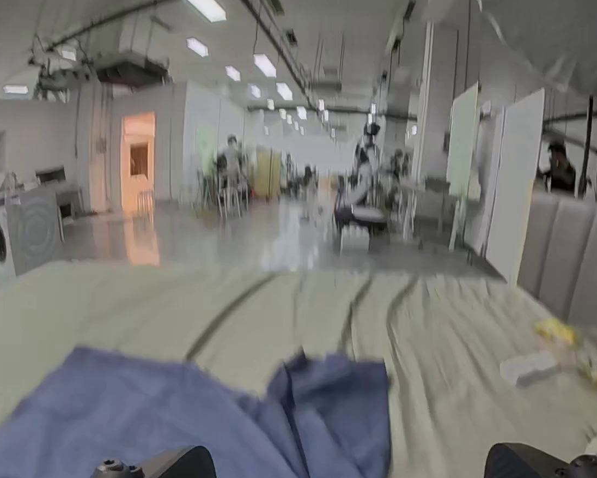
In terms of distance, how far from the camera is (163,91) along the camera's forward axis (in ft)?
21.495

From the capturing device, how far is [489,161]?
3152 mm

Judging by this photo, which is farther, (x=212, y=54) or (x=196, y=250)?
(x=212, y=54)

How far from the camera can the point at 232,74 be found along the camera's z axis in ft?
23.568

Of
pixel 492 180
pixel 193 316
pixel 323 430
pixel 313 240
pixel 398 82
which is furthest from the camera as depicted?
pixel 398 82

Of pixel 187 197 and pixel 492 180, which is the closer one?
pixel 492 180

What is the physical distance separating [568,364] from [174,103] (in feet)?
25.781

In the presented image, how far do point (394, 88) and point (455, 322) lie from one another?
285.13 inches

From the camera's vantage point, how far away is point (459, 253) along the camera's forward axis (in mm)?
3542

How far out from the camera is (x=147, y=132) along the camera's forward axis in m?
6.775

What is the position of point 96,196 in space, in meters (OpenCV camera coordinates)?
(-4.820, -1.247, 6.542)

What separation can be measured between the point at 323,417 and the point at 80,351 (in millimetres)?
497

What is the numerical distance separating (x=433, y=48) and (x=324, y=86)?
2.863 meters

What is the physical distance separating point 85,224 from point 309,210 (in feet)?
15.273

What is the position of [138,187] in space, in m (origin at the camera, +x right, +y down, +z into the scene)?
(-3.866, -1.379, 6.962)

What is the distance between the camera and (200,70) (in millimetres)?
7005

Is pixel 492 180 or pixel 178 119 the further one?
pixel 178 119

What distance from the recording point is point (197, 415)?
14.34 inches

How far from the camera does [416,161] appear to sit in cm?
540.3

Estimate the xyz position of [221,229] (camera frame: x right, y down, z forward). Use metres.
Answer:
(-1.143, -0.173, 4.606)

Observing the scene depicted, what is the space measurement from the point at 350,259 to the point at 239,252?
4.041 feet

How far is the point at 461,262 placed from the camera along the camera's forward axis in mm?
3110

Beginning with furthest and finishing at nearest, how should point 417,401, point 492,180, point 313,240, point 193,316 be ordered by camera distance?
1. point 313,240
2. point 492,180
3. point 193,316
4. point 417,401
